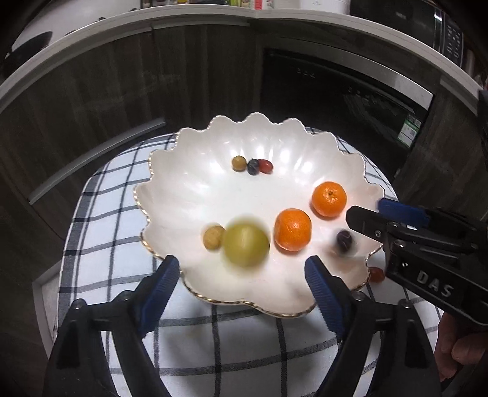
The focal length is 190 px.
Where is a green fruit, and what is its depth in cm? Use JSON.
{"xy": [246, 244], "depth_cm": 15.7}
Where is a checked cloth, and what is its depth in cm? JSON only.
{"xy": [206, 350], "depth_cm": 13.6}
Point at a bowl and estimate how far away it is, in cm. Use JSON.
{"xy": [194, 189], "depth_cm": 24.3}
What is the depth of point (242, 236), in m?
0.158
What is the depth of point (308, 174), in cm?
27.2
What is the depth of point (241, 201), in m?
0.246
